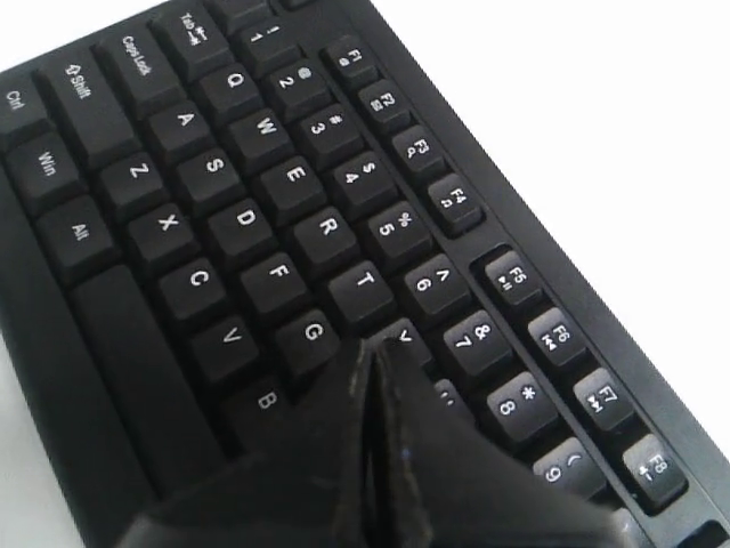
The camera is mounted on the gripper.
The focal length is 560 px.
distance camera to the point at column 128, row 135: 165mm
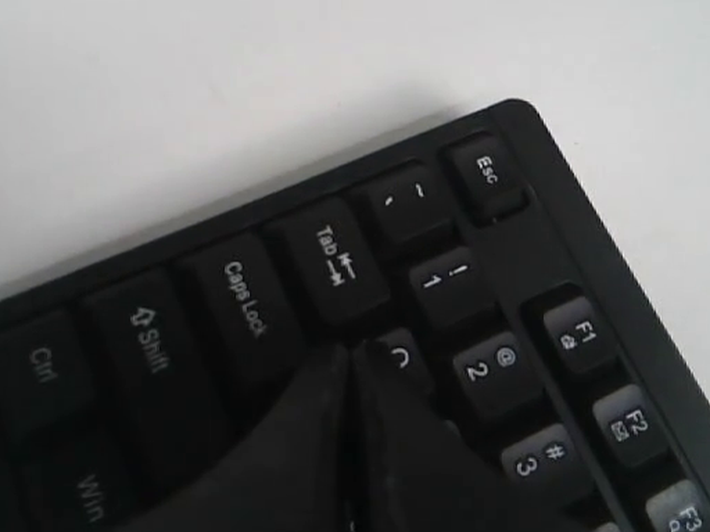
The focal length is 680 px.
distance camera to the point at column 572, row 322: 139mm
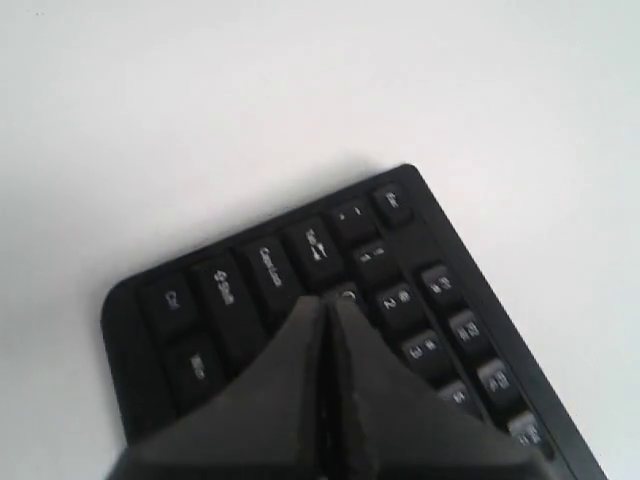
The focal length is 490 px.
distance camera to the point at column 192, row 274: 186mm
